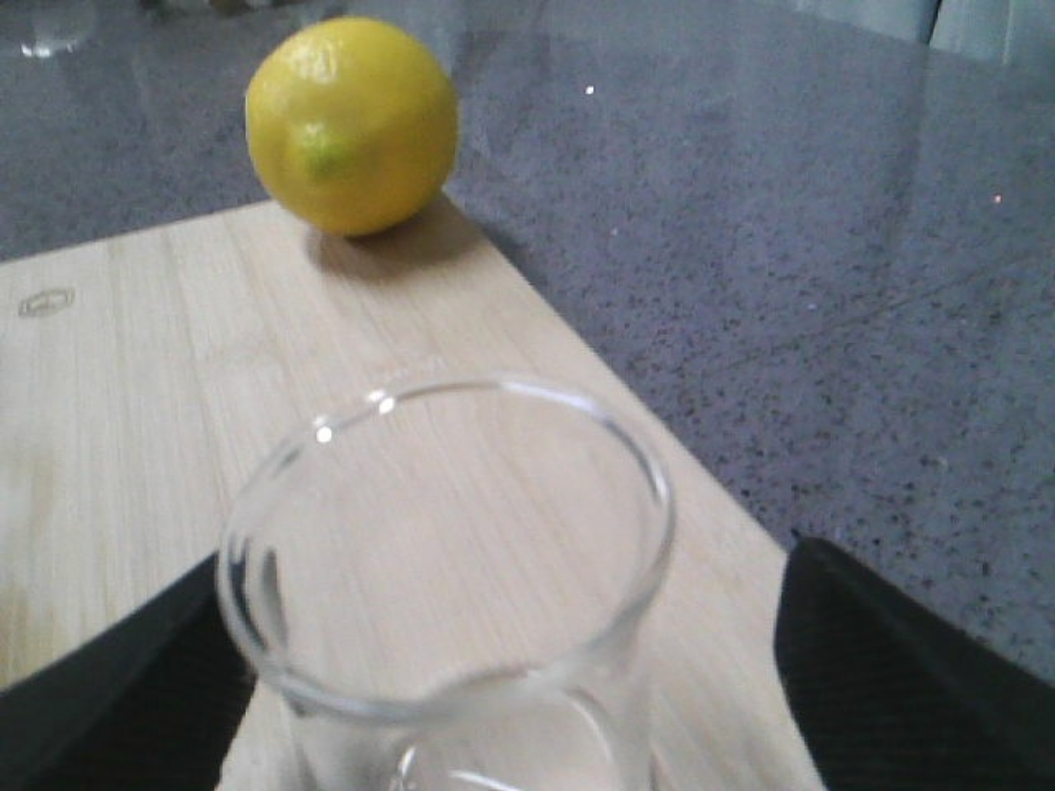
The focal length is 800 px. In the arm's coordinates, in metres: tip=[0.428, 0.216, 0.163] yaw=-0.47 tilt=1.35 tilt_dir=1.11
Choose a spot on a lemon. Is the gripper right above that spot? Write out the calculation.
Lemon: pixel (353, 102)
Going straight down, the gripper lands at: (543, 657)
Gap right in the image ≈ -0.045 m
Gap up in the image ≈ 0.152 m
Image right, in the arm's axes = (cos(yaw), sin(yaw)) = (cos(-0.47), sin(-0.47)) = (0.892, -0.453)
Image up, in the arm's axes = (-sin(yaw), cos(yaw)) = (0.453, 0.892)
Move = gap right × image right + gap up × image up = -0.045 × (0.892, -0.453) + 0.152 × (0.453, 0.892) = (0.029, 0.156) m
Goal = tip + move = (0.428, 0.216) + (0.029, 0.156) = (0.457, 0.372) m
Distance to move = √(0.029² + 0.156²) = 0.159 m
Lined up (within 0.02 m)? 0.159 ≥ 0.02, so no
